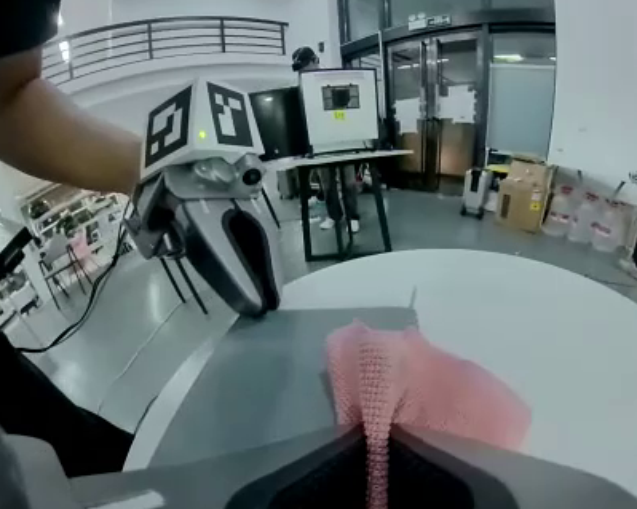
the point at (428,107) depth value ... 10.9 feet
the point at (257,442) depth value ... 0.3 feet
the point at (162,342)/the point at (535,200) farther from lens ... the point at (535,200)
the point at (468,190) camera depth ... 8.1 feet
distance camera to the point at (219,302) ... 5.5 feet
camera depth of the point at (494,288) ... 0.7 feet
